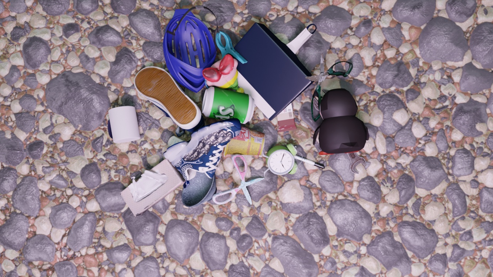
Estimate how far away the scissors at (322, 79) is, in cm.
103.1
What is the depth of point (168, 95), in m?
1.01
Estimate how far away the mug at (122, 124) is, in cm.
108.1
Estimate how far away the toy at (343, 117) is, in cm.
98.7
